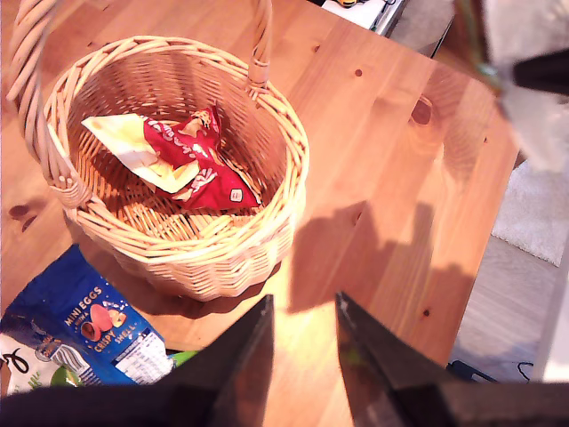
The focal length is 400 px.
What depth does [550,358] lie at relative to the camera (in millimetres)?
364

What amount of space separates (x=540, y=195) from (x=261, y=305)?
156.5cm

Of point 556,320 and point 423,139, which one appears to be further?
point 423,139

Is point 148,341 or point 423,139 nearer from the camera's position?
point 148,341

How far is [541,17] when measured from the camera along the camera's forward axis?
0.14 metres

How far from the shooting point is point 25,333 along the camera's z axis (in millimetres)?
284

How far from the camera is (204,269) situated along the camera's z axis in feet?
0.91

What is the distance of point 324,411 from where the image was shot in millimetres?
351

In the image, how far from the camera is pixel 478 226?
43.3 centimetres

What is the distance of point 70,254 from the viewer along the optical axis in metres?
0.25

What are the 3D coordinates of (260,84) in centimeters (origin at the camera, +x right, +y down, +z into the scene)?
(-2.3, -10.6, 31.7)

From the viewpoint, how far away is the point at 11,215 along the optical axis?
384 mm

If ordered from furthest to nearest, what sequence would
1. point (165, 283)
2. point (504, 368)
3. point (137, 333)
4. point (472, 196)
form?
1. point (504, 368)
2. point (472, 196)
3. point (165, 283)
4. point (137, 333)

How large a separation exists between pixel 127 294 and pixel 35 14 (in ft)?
0.84

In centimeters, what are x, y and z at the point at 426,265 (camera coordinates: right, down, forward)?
(13.8, 4.8, 41.0)

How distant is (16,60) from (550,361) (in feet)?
1.47

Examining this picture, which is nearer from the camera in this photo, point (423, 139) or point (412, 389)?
point (412, 389)

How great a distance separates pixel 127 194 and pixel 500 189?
0.40 metres

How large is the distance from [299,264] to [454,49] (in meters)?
1.39

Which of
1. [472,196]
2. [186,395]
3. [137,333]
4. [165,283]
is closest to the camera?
[186,395]

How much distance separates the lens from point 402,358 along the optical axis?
0.09 meters

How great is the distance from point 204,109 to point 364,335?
32.3 cm

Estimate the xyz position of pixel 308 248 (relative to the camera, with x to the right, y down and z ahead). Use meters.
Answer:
(0.018, 0.030, 0.404)
